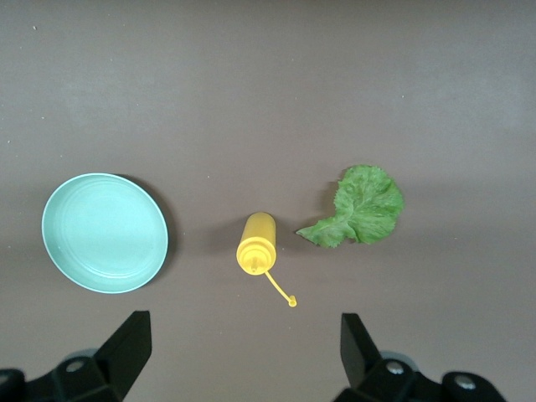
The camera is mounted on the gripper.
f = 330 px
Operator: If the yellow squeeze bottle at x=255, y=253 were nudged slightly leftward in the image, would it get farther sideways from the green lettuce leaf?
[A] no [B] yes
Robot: B
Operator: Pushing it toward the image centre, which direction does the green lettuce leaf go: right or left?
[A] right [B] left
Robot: B
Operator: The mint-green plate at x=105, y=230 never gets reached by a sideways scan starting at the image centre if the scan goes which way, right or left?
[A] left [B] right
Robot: B
